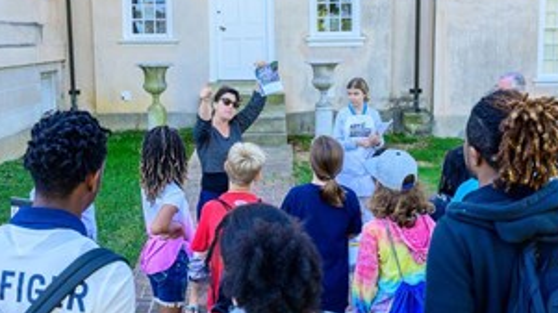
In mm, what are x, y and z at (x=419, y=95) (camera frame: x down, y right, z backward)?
(-1218, 2815, -16349)

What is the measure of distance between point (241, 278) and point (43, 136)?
70 cm

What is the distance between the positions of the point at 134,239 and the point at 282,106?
750 centimetres

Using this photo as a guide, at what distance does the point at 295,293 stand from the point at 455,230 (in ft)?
1.72

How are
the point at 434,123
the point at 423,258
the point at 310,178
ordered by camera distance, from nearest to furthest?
the point at 423,258 → the point at 310,178 → the point at 434,123

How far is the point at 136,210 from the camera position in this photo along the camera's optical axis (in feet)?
31.5

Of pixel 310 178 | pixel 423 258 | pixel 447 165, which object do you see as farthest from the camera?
pixel 310 178

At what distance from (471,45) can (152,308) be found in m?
10.9

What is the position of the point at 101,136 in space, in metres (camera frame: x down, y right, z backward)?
(-0.06, -0.54, -2.42)

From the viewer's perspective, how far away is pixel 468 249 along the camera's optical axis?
234 cm

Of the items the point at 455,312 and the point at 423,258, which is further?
the point at 423,258

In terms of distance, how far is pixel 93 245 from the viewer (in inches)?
89.5

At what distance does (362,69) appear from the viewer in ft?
53.2

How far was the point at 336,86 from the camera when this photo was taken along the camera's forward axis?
1623 cm

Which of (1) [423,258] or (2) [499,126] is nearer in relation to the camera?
(2) [499,126]

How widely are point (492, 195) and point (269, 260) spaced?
70 cm

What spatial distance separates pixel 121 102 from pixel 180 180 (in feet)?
40.6

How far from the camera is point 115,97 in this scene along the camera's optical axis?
16.6m

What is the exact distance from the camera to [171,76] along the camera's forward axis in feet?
54.0

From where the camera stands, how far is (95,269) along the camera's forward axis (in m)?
2.13

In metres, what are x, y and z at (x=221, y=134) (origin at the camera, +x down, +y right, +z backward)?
(-0.17, -0.45, -6.30)

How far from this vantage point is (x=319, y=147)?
14.7 feet
